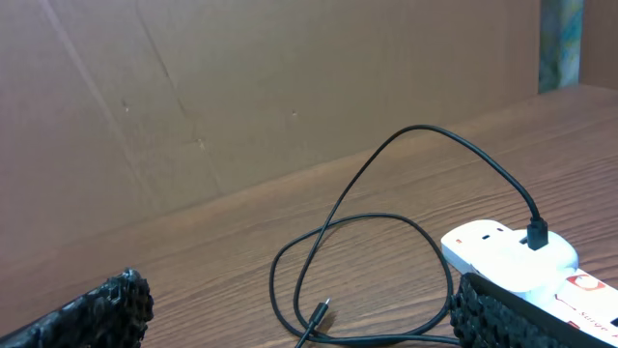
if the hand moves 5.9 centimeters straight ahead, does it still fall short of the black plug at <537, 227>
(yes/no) yes
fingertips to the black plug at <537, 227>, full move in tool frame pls right 17.2 centimeters; down 6.3 centimeters; forward 12.4 centimeters
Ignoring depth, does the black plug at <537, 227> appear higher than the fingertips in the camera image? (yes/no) yes
